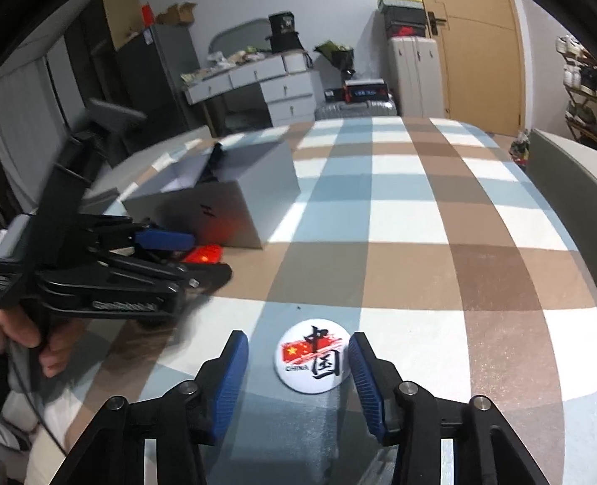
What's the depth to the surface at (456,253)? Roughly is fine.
approximately 6 in

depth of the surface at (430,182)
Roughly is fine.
approximately 10 in

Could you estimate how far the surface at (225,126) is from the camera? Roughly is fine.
approximately 74 in

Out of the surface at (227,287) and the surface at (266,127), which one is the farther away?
the surface at (266,127)

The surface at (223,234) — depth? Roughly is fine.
approximately 9 in

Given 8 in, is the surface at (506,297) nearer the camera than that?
yes

